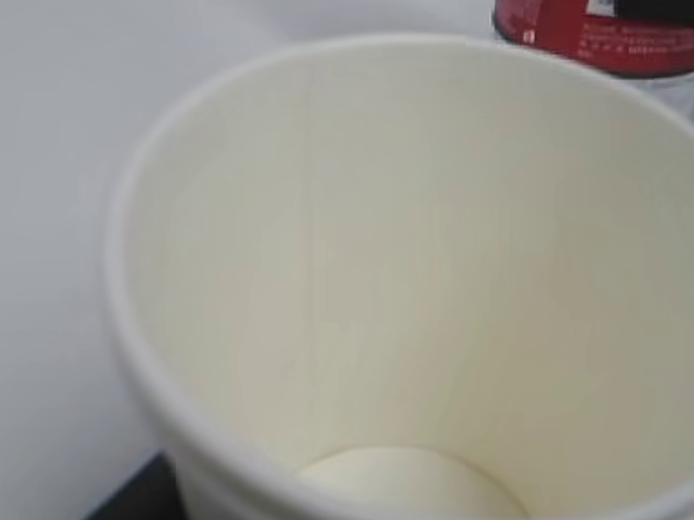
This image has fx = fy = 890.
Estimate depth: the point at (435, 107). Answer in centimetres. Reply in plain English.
That's 11.7cm.
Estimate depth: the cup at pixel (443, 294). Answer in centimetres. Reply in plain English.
That's 13.9cm.
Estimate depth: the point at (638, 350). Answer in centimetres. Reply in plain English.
That's 11.9cm.
